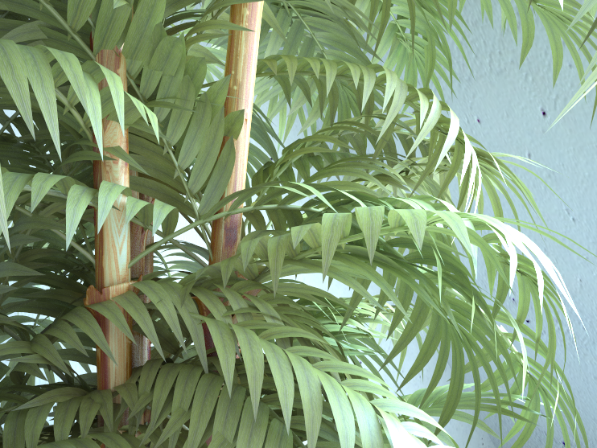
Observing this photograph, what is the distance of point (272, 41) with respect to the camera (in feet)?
2.52

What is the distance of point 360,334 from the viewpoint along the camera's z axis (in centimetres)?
72

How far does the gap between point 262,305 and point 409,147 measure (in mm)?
342

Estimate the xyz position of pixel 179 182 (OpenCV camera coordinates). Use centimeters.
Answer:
(-9, -3, 55)

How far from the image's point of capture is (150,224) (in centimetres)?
53

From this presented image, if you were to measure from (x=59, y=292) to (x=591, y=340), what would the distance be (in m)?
1.41

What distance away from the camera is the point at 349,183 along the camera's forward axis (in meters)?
0.64

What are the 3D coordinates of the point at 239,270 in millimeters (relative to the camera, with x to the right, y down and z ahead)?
(-44, 34, 527)

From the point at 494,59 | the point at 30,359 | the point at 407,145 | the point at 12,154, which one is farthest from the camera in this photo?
the point at 494,59

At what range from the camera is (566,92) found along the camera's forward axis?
1.33 meters

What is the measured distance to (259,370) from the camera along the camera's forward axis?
0.41 meters

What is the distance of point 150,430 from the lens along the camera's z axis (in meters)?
0.44

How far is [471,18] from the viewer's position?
1377 mm

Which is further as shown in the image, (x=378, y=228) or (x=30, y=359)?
(x=30, y=359)

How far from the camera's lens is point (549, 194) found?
59.3 inches

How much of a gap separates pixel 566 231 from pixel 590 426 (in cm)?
67

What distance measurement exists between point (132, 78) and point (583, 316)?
1.43 metres

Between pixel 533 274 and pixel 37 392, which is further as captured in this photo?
pixel 533 274

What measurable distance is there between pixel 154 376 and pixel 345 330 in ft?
0.83

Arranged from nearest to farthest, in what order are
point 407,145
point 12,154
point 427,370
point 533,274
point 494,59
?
point 533,274 → point 12,154 → point 407,145 → point 494,59 → point 427,370

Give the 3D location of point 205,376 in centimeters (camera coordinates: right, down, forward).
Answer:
(-6, 10, 46)

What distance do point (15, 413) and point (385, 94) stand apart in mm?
367

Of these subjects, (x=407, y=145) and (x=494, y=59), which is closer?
(x=407, y=145)
